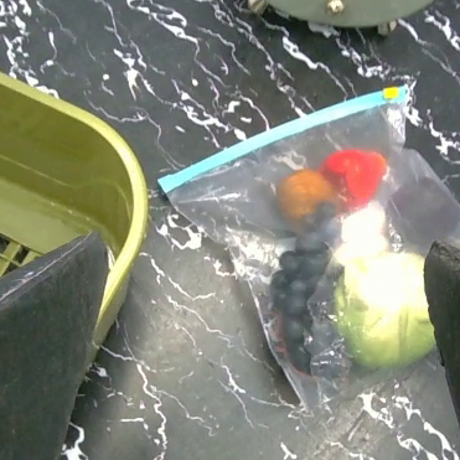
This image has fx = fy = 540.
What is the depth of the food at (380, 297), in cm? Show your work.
Actual size ≈ 8.7 cm
Opposite edges: (374, 256), (390, 366)
Size in the image = √((390 − 374)² + (366 − 256)²) = 111 px
Depth = focal length × actual size / size in the image = 540 × 8.7 / 111 = 42.3 cm
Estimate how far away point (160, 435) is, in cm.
41.7
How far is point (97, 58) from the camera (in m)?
0.551
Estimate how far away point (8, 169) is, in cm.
43.7
